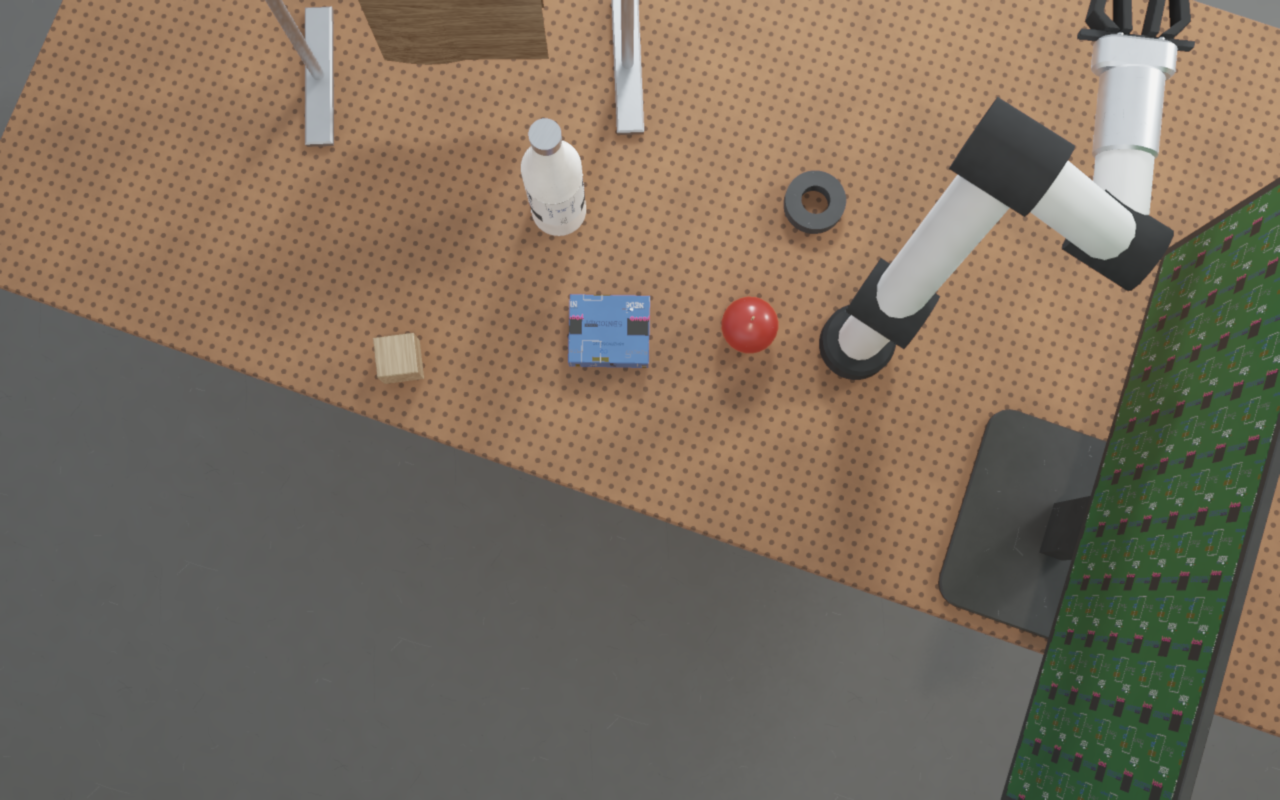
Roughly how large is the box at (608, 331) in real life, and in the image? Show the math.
Actual size ≈ 8.4 cm
Opposite edges: (569, 330), (648, 332)
Size in the image = √((648 − 569)² + (332 − 330)²) = 79 px
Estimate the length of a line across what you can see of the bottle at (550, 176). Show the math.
Actual size ≈ 5.8 cm
Opposite edges: (523, 180), (581, 173)
Size in the image = √((581 − 523)² + (180 − 173)²) = 58 px
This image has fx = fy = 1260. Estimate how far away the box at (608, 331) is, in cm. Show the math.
Depth = focal length × actual size ÷ size in the image = 1260 × 8.4 ÷ 79 = 134.0 cm
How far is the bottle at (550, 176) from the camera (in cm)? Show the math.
Depth = focal length × actual size ÷ size in the image = 1260 × 5.8 ÷ 58 = 126.0 cm
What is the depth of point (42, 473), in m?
2.09
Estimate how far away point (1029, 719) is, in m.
1.15
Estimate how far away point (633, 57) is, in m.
1.38
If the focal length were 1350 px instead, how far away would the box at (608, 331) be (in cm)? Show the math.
Depth = focal length × actual size ÷ size in the image = 1350 × 8.4 ÷ 79 = 143.5 cm
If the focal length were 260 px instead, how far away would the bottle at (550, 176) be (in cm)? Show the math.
Depth = focal length × actual size ÷ size in the image = 260 × 5.8 ÷ 58 = 26.0 cm
